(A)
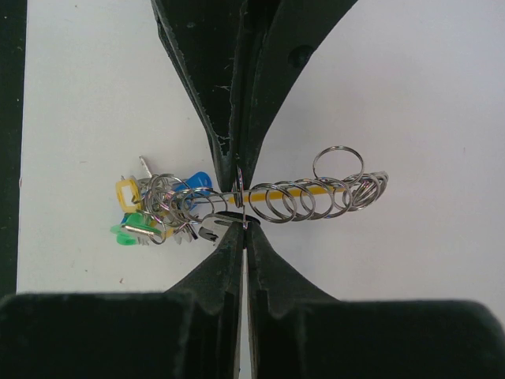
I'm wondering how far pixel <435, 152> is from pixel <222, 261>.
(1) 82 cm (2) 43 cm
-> 2
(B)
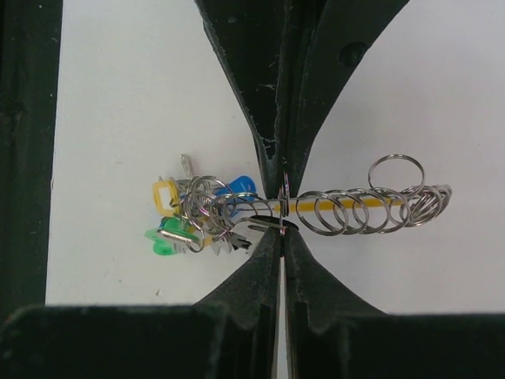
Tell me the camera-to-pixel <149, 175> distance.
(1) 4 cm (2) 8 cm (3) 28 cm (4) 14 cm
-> 3
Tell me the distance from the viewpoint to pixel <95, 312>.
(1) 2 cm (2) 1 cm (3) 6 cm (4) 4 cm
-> 4
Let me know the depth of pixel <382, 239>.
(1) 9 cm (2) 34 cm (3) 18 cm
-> 2
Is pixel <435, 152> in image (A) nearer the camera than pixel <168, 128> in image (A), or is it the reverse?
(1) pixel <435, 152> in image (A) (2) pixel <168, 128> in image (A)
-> 2
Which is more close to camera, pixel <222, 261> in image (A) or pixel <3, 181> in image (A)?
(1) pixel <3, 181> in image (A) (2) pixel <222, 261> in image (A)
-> 2
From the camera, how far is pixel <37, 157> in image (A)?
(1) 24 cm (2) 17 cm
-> 1
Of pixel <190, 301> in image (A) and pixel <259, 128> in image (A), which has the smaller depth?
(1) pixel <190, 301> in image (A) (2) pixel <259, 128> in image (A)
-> 1
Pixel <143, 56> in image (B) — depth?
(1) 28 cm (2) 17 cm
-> 1
